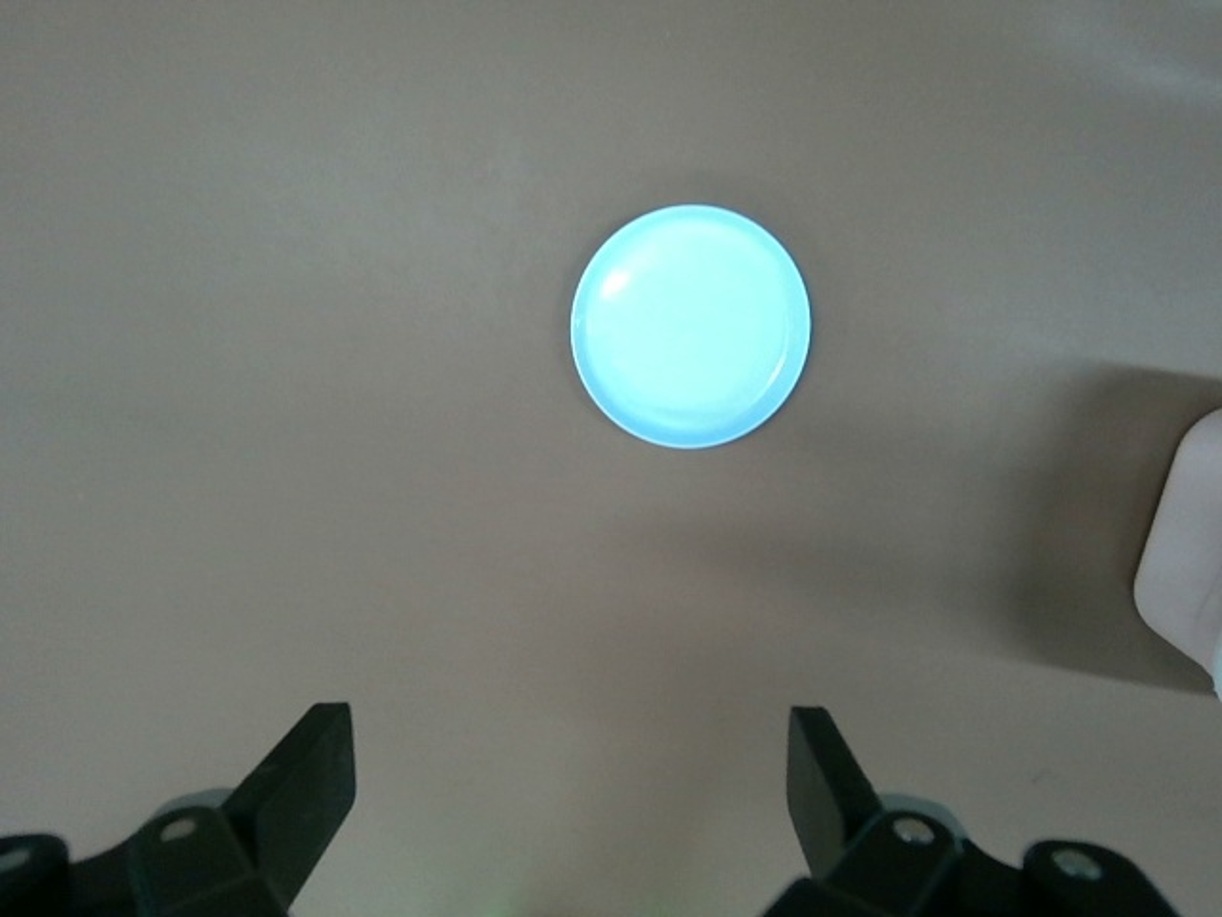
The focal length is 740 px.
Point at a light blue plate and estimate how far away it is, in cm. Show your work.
Position in the image: (692, 323)
Endpoints: (691, 205), (691, 447)
Span in pixels = 447 − 205 = 242 px
Real span ≈ 18.8 cm
Distance from the camera = focal length × real span / span in pixels = 740 × 18.8 / 242 = 57.5 cm
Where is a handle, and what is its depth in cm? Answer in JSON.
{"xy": [1192, 553], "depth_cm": 53.7}
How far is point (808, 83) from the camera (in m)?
0.556
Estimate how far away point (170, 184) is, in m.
0.595
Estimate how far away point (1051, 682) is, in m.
0.633
